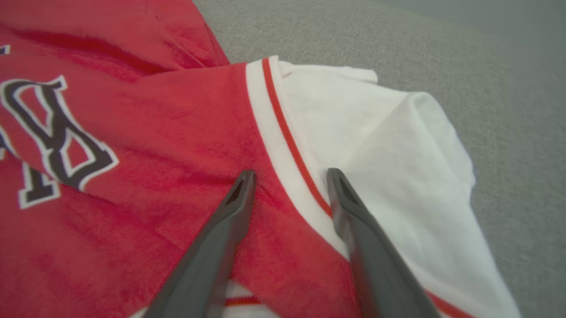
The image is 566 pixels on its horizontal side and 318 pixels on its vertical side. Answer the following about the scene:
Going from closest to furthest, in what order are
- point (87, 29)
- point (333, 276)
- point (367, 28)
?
1. point (333, 276)
2. point (87, 29)
3. point (367, 28)

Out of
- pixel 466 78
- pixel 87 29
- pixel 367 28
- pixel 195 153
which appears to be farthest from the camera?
pixel 367 28

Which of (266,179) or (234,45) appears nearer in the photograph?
(266,179)

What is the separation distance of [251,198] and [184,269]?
0.039 metres

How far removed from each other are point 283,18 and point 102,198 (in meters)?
0.186

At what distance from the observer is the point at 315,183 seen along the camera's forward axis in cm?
10.2

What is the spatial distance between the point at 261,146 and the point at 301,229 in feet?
0.142

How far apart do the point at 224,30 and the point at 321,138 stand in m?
0.125

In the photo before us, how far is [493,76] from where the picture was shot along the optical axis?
0.544 ft

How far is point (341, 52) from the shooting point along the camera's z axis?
0.163 metres

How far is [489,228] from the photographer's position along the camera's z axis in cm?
10.0

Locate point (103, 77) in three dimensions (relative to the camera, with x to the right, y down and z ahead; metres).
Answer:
(-0.103, -0.047, 0.122)

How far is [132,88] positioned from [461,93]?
0.211 metres

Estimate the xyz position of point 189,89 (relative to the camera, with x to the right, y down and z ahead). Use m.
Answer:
(-0.051, -0.038, 0.119)

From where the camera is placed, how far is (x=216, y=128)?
0.366 feet

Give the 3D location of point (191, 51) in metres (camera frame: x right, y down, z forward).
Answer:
(-0.059, -0.069, 0.138)

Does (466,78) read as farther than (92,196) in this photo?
Yes

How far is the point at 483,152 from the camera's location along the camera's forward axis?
12.3 cm

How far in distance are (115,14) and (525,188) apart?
0.875ft

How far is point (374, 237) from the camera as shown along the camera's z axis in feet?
0.229

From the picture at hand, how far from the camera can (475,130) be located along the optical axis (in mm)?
131

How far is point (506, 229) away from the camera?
3.95 inches

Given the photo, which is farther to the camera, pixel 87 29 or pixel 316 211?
pixel 87 29
